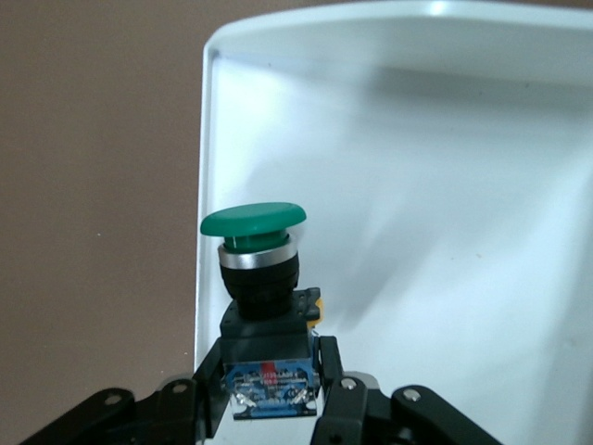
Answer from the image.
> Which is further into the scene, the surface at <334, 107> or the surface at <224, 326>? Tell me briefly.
My answer is the surface at <334, 107>.
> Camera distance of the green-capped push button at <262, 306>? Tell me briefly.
Maybe 12.6 centimeters.
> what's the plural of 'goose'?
geese
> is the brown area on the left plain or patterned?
mostly plain
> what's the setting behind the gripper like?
there's a pale, smooth tray with raised edges on a plain brown surface.
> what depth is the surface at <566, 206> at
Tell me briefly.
It's about 22.6 centimeters away.
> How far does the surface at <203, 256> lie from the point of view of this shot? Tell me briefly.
About 24.0 centimeters.
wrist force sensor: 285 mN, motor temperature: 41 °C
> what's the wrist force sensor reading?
285 mN
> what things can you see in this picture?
a green push button, black gripper fingers, a white tray
